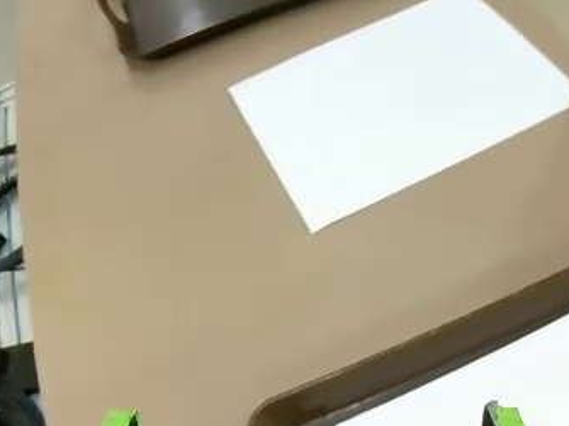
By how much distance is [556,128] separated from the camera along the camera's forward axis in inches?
20.57

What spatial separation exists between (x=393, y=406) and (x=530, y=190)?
0.219 m

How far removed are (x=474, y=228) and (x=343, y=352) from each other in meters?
0.148

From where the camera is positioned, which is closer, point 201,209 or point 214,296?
point 214,296

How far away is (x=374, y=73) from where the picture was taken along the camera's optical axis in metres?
0.605

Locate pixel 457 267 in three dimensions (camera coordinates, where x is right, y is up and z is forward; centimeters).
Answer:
(13.6, -4.2, 46.9)

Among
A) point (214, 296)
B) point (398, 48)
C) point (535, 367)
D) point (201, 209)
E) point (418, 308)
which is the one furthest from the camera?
point (398, 48)

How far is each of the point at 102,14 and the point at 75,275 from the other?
404 millimetres

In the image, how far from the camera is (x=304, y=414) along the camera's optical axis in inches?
16.40

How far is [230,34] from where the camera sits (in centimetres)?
68.5

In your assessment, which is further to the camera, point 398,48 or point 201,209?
point 398,48

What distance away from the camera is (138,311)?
508 mm

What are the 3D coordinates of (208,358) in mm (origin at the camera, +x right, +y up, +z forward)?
(-61, -114, 471)

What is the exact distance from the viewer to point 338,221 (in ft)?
1.694

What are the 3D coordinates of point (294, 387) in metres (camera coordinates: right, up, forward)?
(0.007, -0.130, 0.443)

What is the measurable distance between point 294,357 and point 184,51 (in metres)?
0.395

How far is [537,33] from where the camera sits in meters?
0.595

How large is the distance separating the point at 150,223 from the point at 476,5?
420mm

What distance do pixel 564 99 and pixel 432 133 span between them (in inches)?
5.44

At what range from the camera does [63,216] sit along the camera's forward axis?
58.7 centimetres

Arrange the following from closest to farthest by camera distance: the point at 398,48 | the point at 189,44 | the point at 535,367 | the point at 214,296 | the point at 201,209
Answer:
1. the point at 535,367
2. the point at 214,296
3. the point at 201,209
4. the point at 398,48
5. the point at 189,44

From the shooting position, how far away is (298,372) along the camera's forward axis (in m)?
0.449

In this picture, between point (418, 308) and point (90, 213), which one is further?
point (90, 213)
